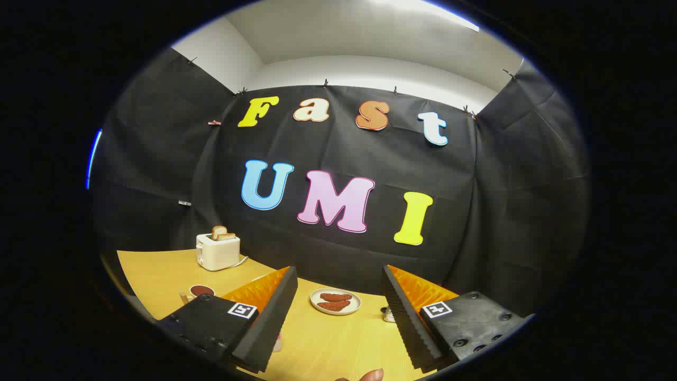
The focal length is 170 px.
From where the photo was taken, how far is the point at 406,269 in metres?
0.741

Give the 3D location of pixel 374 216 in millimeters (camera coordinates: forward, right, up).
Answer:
(804, 142, -102)

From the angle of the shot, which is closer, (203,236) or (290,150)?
(203,236)

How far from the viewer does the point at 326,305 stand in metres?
0.502

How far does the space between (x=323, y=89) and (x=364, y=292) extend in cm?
145.4

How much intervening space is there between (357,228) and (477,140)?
3.192 ft

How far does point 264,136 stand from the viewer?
0.952 meters

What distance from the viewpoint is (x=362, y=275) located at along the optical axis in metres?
0.758

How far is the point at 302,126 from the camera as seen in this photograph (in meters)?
0.932

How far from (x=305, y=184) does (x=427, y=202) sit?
61.6cm

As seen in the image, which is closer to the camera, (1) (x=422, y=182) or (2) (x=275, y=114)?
(1) (x=422, y=182)

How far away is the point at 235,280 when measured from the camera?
0.532 metres

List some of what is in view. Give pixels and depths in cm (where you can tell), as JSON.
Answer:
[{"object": "yellow table", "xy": [328, 344]}, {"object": "white toaster", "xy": [217, 252], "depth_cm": 54.5}, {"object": "cup", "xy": [201, 291]}, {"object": "white plate", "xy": [335, 301], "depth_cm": 54.4}]

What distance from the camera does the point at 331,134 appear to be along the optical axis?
0.903 metres

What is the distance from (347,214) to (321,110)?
2.423 ft

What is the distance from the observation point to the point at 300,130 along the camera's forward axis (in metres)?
0.928

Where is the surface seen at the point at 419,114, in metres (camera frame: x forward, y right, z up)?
(0.881, 0.463, 0.589)
